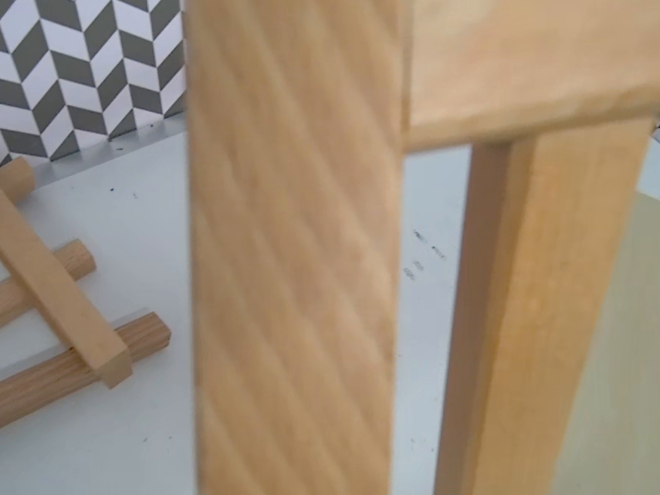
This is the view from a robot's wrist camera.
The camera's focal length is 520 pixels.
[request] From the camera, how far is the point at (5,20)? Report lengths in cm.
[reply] 31
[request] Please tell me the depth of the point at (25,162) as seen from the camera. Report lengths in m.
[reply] 0.33
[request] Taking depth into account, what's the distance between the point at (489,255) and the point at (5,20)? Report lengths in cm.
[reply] 35
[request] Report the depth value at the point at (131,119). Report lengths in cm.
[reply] 41
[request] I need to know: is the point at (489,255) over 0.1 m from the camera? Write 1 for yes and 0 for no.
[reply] 0
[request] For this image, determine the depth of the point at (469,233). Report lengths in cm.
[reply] 8
